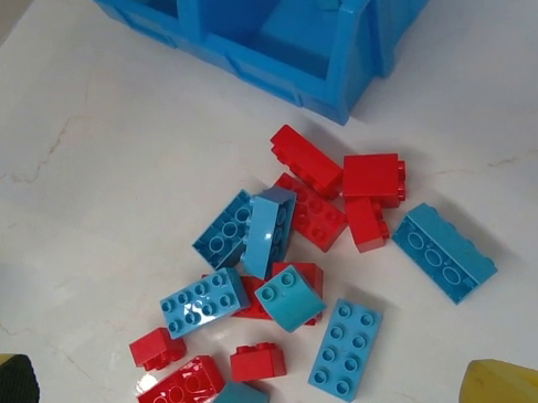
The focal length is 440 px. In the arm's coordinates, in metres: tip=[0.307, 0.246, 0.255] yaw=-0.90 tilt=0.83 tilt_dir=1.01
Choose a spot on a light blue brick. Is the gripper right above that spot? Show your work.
Light blue brick: at (350, 332)
Going straight down, the gripper lands at: (355, 365)
Error right in the picture ≈ -0.003 m
Error up in the picture ≈ 0.022 m
Picture right, in the arm's axes = (cos(yaw), sin(yaw)) = (cos(-0.90), sin(-0.90)) = (0.622, -0.783)
Picture up, in the arm's axes = (-sin(yaw), cos(yaw)) = (0.783, 0.622)
Move = error right · picture right + error up · picture up = -0.003 · (0.622, -0.783) + 0.022 · (0.783, 0.622) = (0.015, 0.016) m
Goal = tip + move = (0.307, 0.246) + (0.015, 0.016) = (0.322, 0.262) m
Length of the move = √(0.015² + 0.016²) = 0.022 m
Lined up (within 0.02 m)? 0.022 ≥ 0.02, so no
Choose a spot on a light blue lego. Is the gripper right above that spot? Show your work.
Light blue lego: at (432, 243)
Going straight down, the gripper lands at: (355, 365)
Error right in the picture ≈ 0.056 m
Error up in the picture ≈ 0.079 m
Picture right, in the arm's axes = (cos(yaw), sin(yaw)) = (cos(-0.90), sin(-0.90)) = (0.622, -0.783)
Picture up, in the arm's axes = (-sin(yaw), cos(yaw)) = (0.783, 0.622)
Move = error right · picture right + error up · picture up = 0.056 · (0.622, -0.783) + 0.079 · (0.783, 0.622) = (0.097, 0.005) m
Goal = tip + move = (0.307, 0.246) + (0.097, 0.005) = (0.404, 0.251) m
Length of the move = √(0.097² + 0.005²) = 0.097 m
Lined up (within 0.02 m)? 0.097 ≥ 0.02, so no
